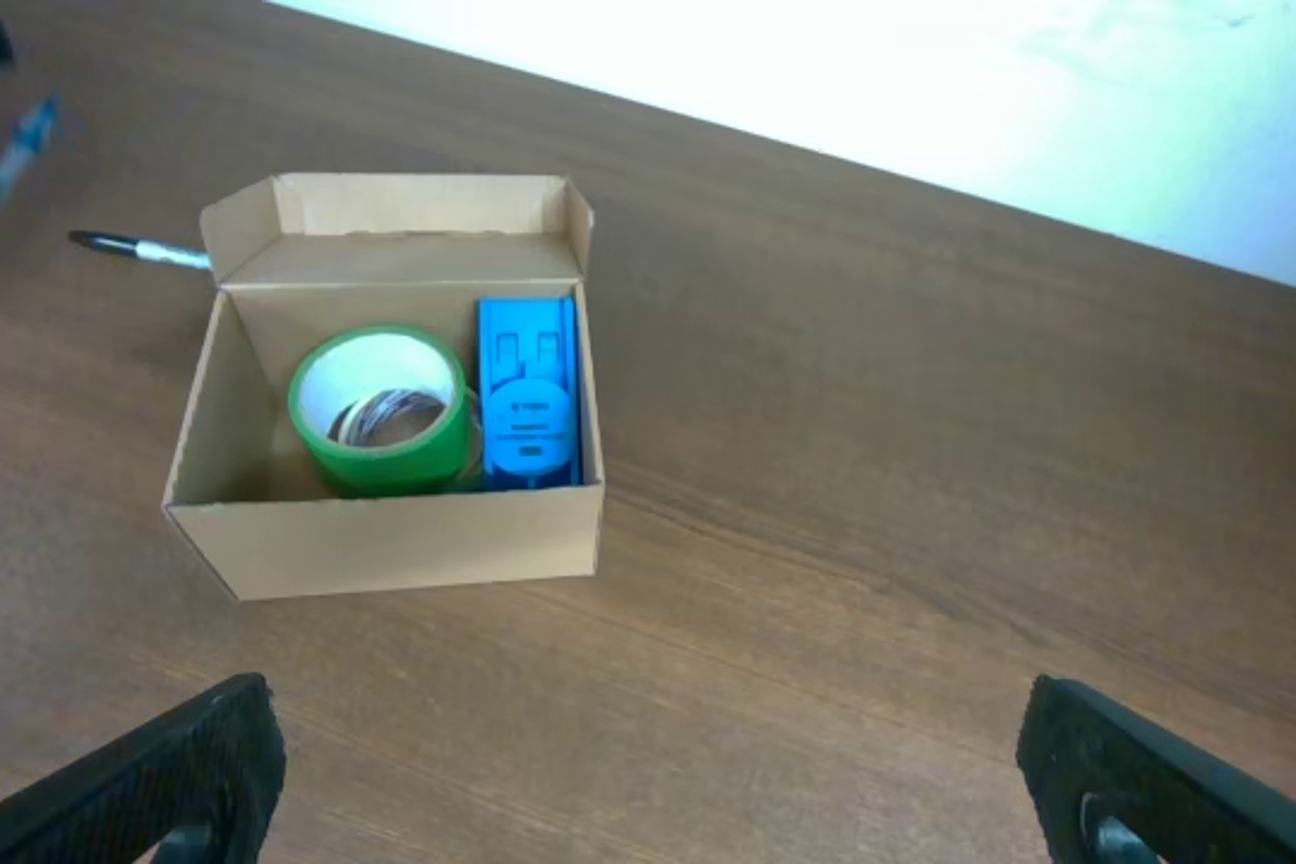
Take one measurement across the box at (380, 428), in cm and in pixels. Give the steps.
True span ≈ 24.4 cm
Opposite edges: (369, 177), (388, 589)
Apparent span = √((388 - 369)² + (589 - 177)²) = 412 px
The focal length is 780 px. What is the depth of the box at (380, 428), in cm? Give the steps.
Depth = focal length × true span / apparent span = 780 × 24.4 / 412 = 46.2 cm
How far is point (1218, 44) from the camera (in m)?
0.561
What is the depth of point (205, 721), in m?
0.079
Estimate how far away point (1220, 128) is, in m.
0.602
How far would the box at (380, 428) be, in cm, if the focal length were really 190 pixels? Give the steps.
Depth = focal length × true span / apparent span = 190 × 24.4 / 412 = 11.3 cm
